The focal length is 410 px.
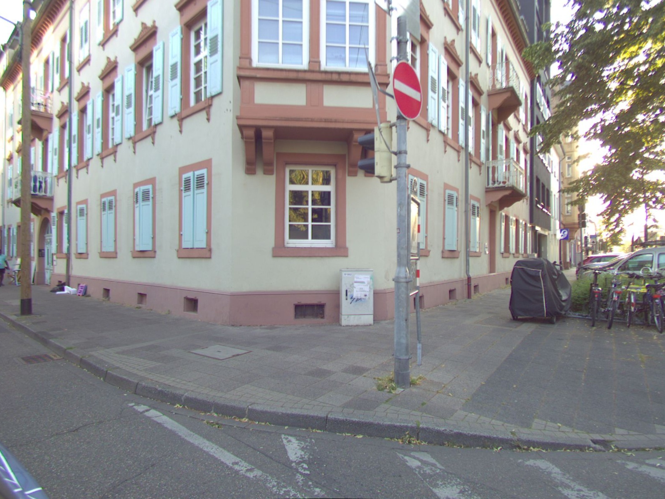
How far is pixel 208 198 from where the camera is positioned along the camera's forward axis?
334 inches

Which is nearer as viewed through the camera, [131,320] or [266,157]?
[266,157]

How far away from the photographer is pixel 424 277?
9874 mm

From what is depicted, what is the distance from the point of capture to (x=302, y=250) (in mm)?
8009

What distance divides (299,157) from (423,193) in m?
3.42

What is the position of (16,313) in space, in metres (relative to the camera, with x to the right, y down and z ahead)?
(-7.89, 1.56, 10.27)

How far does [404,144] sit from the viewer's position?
438 cm

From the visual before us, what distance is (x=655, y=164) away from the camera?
43.0ft

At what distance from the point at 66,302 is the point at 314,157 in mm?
9547

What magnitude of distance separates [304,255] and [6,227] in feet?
83.0

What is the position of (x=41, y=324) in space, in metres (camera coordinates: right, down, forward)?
(-6.02, 1.51, 8.52)

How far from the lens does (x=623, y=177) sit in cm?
1071

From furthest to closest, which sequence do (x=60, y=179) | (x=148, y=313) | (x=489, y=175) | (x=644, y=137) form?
(x=60, y=179) → (x=489, y=175) → (x=644, y=137) → (x=148, y=313)

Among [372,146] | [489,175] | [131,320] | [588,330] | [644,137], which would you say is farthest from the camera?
[489,175]

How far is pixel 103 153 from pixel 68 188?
4.19m

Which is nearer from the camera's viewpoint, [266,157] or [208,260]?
[266,157]

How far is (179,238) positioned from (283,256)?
289 centimetres

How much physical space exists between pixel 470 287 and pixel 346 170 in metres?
6.35

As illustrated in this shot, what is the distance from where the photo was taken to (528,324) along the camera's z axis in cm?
804

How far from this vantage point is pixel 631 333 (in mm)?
7473

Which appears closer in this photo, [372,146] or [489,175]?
[372,146]

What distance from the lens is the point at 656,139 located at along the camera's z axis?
13619mm

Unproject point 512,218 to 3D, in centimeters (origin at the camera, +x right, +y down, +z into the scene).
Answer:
(811, -137, 1876)
